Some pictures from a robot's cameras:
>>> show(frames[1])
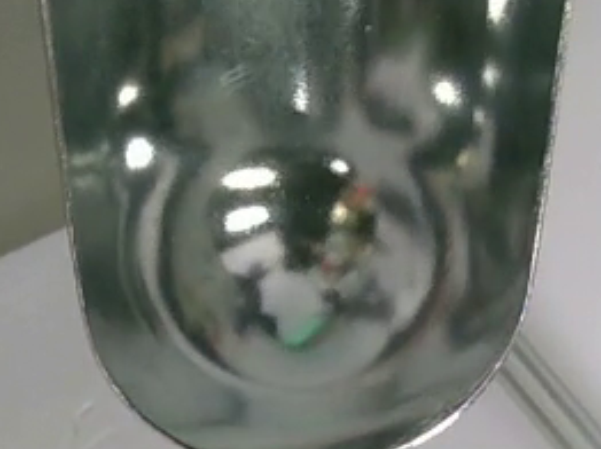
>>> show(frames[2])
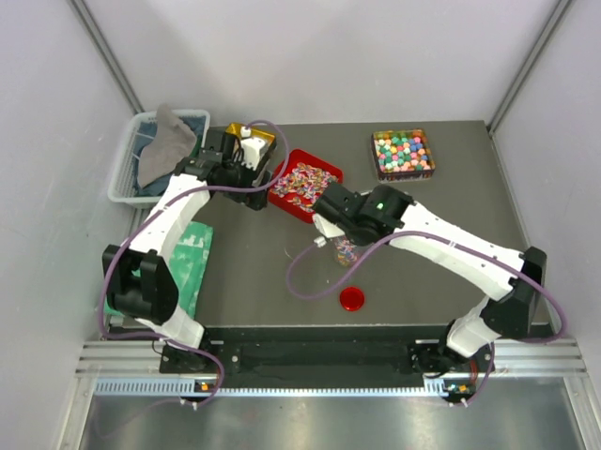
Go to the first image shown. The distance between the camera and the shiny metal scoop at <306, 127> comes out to 0.116 meters.
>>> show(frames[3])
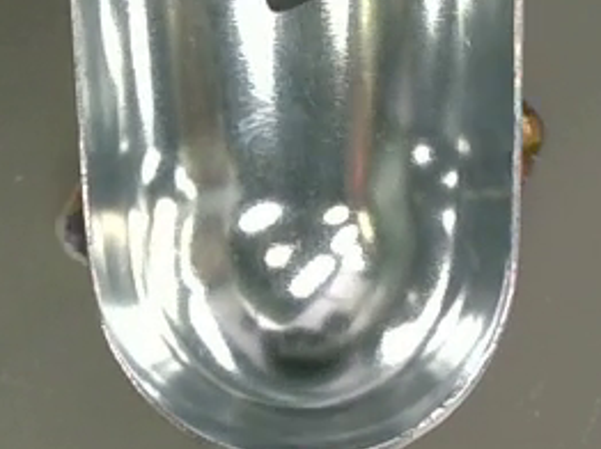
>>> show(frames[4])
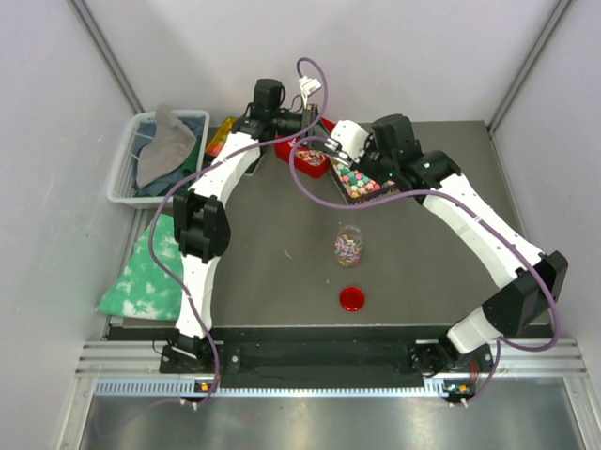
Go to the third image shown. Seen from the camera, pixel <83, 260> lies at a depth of 0.389 meters.
